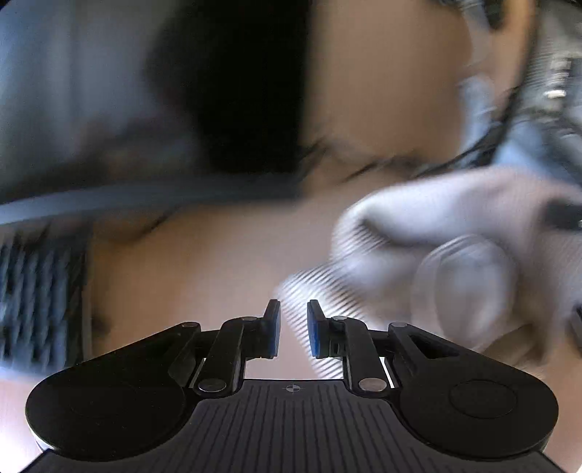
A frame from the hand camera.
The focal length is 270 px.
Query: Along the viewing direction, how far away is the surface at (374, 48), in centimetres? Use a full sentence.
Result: The distance between the lens and the surface at (374, 48) is 28.1 cm.
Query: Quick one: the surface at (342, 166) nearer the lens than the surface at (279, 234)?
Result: No.
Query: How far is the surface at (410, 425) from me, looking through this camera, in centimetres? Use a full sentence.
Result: The depth of the surface at (410, 425) is 4.7 cm.
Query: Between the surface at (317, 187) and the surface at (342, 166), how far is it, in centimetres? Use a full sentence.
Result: From the surface at (342, 166) to the surface at (317, 187) it is 6.6 cm.
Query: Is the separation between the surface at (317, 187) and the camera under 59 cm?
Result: Yes.
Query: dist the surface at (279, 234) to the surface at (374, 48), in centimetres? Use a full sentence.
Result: The surface at (279, 234) and the surface at (374, 48) are 27.3 cm apart.
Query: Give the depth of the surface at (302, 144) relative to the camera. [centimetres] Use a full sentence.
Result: The surface at (302, 144) sits 16.4 cm from the camera.
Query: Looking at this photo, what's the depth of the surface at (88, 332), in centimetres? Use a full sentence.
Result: From the viewpoint of this photo, the surface at (88, 332) is 17.5 cm away.
